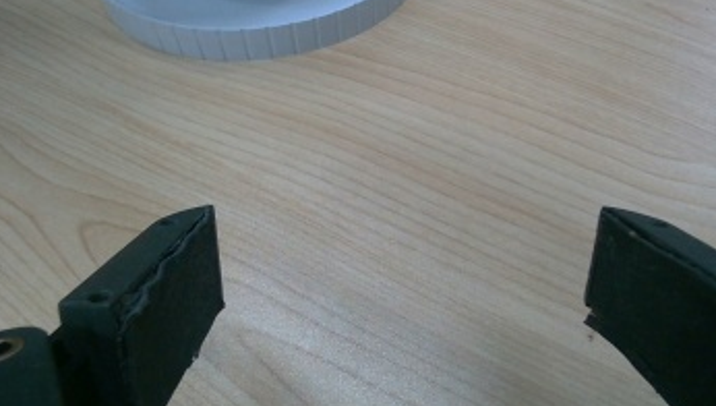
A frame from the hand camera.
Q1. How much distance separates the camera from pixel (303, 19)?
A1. 7 in

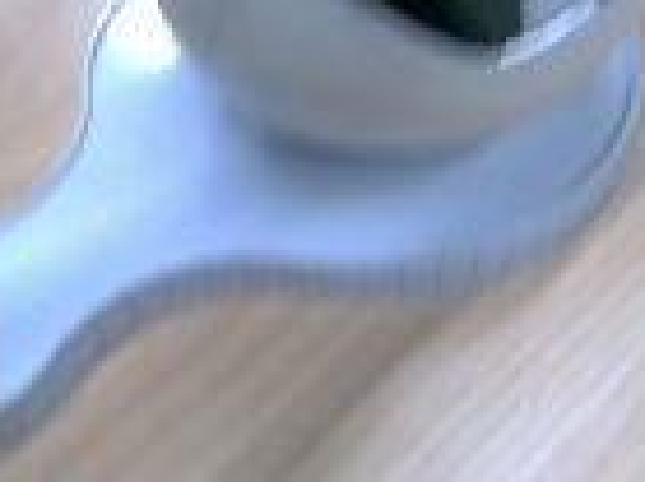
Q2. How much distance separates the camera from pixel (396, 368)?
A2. 10 in

